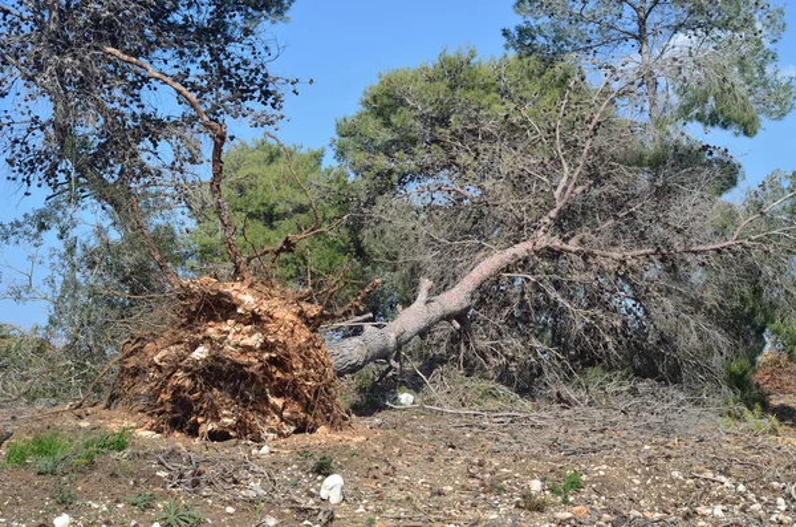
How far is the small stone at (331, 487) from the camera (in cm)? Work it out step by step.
Opposite edges: (333, 473), (333, 504)
Real span ≈ 17.9 cm
Span in pixels = 504 - 473 = 31 px
Focal length ≈ 820 px
Distance from the camera = focal length · real span / span in pixels = 820 · 17.9 / 31 = 473.5 cm
